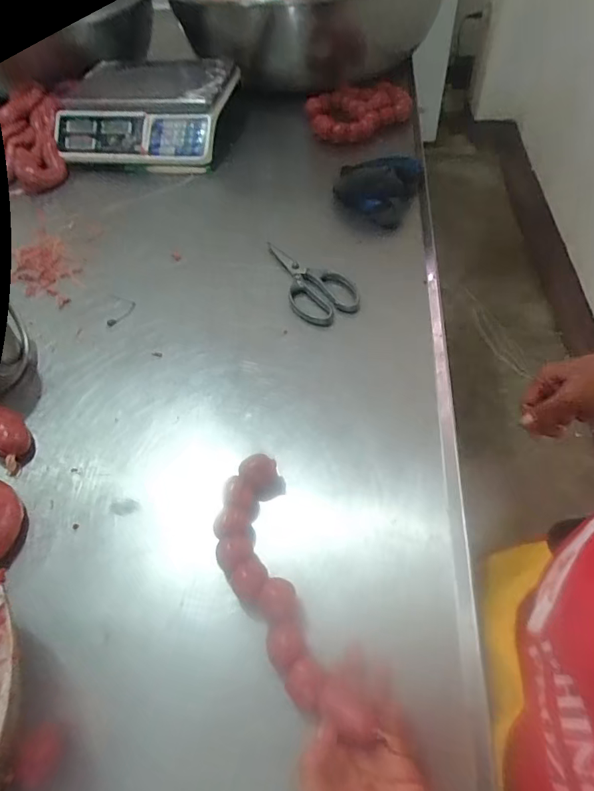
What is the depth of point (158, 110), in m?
0.911
